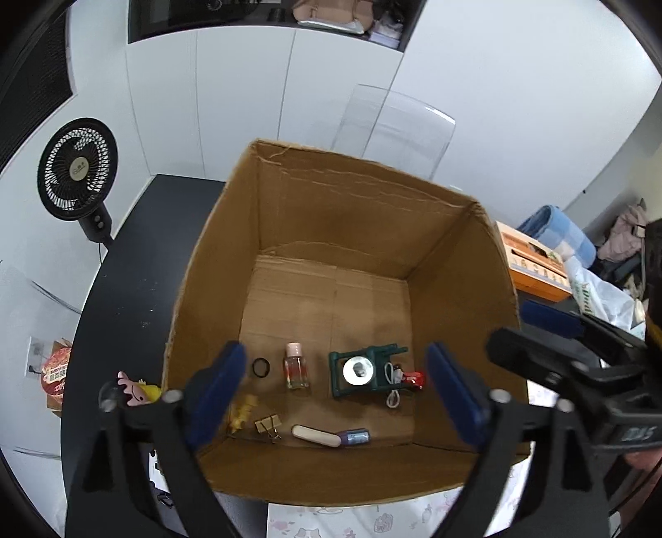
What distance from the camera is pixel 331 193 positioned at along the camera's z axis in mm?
297

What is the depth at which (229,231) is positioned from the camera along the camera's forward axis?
8.64 inches

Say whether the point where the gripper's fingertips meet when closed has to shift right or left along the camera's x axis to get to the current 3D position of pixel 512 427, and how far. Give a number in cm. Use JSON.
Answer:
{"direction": "right", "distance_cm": 5.4}

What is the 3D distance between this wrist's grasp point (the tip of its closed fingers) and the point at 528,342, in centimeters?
9.8

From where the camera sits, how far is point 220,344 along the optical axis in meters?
0.238

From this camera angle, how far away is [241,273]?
0.975 feet

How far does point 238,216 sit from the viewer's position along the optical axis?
0.770 feet

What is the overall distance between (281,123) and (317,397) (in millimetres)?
1135

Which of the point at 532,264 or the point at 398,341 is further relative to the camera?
the point at 532,264

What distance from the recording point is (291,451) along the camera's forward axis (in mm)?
248

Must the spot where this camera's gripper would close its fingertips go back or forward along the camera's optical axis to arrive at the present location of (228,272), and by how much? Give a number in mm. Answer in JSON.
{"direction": "forward", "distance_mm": 111}

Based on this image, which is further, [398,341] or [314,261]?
[314,261]

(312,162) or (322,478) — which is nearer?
(322,478)

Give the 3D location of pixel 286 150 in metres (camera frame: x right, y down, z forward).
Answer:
(-0.051, -0.127, 0.237)

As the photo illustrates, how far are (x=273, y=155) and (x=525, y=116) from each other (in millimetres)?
1292

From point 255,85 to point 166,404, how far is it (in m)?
1.185

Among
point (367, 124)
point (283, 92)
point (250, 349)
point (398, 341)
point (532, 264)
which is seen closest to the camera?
point (250, 349)

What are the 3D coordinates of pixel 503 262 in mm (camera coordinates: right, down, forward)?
(175, -12, 224)

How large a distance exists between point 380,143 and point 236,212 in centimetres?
106.9

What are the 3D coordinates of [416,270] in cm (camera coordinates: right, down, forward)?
(13.5, -0.7, 41.4)

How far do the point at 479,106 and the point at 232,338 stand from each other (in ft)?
4.136

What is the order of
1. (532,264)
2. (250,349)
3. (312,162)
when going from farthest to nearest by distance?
(532,264), (250,349), (312,162)

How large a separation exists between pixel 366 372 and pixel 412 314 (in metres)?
0.146

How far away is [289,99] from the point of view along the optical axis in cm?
90.1

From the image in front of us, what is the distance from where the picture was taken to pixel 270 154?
241 millimetres

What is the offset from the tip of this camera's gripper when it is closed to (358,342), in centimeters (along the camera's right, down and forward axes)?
(3.4, 6.6, 23.8)

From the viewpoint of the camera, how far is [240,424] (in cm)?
27.3
